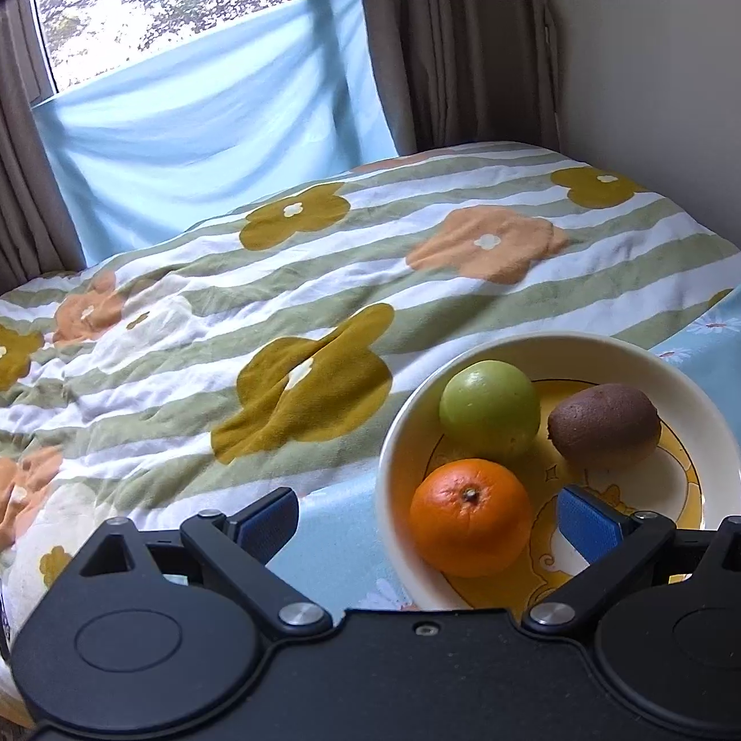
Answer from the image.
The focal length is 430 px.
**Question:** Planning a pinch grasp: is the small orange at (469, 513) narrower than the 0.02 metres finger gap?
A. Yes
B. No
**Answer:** B

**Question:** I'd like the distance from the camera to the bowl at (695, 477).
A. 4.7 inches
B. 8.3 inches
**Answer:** B

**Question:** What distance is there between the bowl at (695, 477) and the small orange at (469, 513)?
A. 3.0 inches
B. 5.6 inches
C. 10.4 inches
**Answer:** B

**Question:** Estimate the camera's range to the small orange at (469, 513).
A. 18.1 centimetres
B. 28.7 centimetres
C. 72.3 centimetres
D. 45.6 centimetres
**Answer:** A

